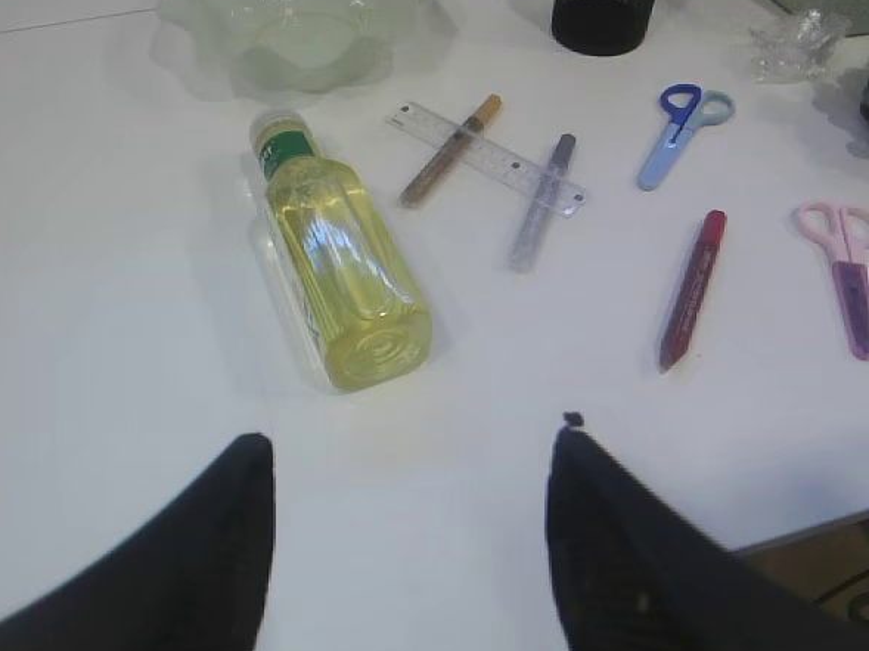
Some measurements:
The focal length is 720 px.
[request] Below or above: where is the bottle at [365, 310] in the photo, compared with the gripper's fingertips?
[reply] above
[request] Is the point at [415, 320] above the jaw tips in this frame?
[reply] yes
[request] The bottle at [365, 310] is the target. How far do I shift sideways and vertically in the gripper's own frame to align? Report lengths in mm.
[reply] left: 21; down: 69
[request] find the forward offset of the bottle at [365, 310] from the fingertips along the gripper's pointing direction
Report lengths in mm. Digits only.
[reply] 239
